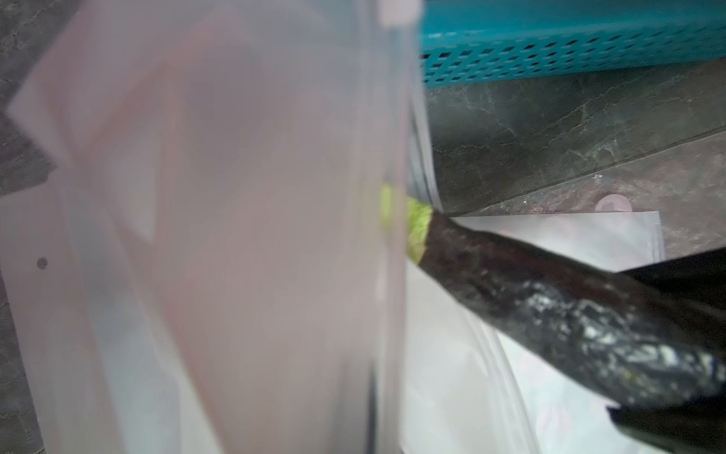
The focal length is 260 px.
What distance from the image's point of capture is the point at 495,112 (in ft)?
0.615

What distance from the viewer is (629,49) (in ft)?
0.508

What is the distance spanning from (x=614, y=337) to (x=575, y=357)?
0.037 feet

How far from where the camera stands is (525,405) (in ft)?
0.595

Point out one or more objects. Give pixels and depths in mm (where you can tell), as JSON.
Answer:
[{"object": "raised sheet", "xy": [216, 204]}, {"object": "stem", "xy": [415, 226], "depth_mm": 88}]

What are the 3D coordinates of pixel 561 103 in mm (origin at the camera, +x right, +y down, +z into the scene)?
(143, -83, 188)

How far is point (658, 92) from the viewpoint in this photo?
0.189 metres

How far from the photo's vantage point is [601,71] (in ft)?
0.618

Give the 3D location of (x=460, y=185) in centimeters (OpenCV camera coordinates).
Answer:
(7.0, -2.8, 18.7)

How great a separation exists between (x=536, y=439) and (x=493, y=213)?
0.148m

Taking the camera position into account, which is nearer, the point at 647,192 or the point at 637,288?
the point at 637,288

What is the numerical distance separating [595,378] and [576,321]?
0.017 metres

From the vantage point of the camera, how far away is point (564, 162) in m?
0.188

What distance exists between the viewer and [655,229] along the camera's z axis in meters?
0.187

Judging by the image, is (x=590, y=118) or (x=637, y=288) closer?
(x=637, y=288)

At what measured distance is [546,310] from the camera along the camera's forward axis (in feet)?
0.244

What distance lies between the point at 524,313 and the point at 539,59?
15.7 cm
